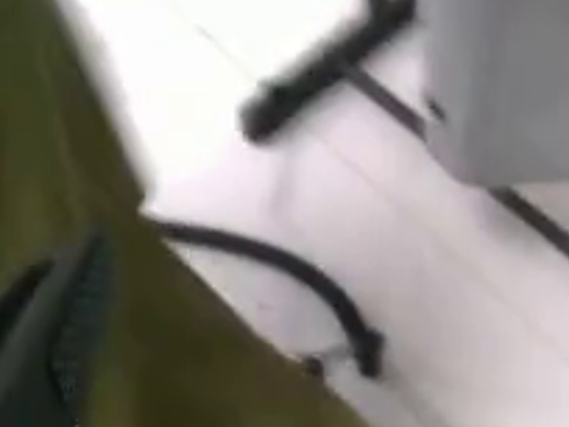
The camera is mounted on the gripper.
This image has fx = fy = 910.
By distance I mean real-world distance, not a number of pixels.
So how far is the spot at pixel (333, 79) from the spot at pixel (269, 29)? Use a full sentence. The spot at pixel (333, 79) and the spot at pixel (269, 29) sit about 124 millimeters from each other.
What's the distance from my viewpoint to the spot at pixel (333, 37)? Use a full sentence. The estimated depth of the spot at pixel (333, 37) from the camera is 1078 millimeters.
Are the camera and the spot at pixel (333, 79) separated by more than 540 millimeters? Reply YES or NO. YES.
